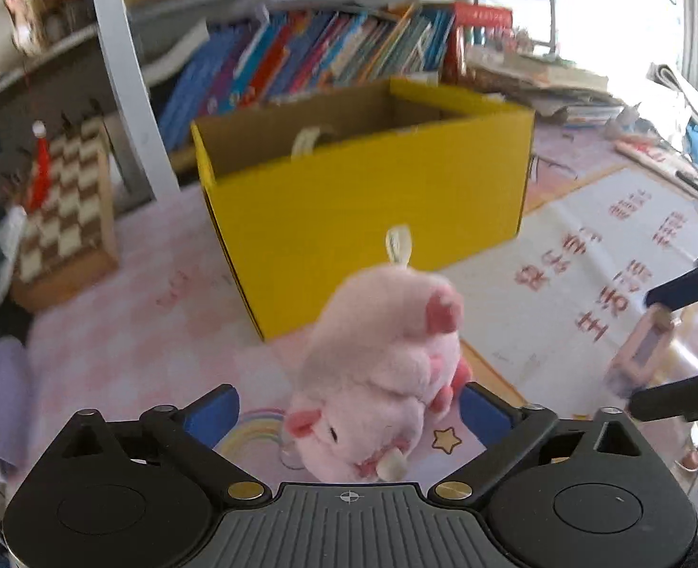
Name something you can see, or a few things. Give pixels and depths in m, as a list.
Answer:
- yellow box (369, 211): 0.210 m
- pink plush pig (383, 368): 0.128 m

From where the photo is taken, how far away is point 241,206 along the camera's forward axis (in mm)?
174

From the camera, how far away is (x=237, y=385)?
21.3 centimetres

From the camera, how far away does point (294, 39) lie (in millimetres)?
502

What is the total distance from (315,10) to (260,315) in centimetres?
56.5

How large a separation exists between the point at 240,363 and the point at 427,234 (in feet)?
0.512

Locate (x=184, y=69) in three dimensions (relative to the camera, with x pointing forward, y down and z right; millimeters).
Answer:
(451, -350, -264)

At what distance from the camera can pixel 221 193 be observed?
0.541ft

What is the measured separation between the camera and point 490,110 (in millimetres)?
257

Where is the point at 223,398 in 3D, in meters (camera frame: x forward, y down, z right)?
(0.114, 0.039, -0.044)

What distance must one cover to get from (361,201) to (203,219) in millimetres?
260

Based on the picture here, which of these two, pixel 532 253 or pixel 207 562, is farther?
pixel 532 253

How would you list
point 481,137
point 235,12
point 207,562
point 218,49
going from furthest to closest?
point 218,49 > point 235,12 > point 481,137 > point 207,562

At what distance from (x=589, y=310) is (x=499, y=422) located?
0.186m

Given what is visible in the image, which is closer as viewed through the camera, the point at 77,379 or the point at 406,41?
the point at 77,379

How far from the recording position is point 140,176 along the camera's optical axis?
0.493 meters

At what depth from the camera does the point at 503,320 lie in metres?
0.228

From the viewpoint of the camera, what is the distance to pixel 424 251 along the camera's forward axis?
0.828 feet
